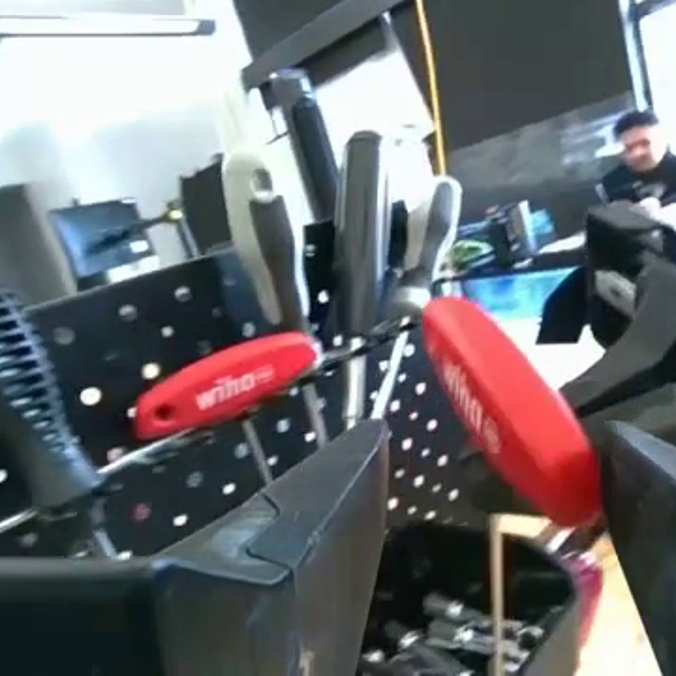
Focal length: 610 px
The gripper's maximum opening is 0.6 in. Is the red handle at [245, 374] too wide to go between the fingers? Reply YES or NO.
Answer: YES
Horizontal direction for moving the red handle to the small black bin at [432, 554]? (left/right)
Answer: right
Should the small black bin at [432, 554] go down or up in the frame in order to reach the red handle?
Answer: up
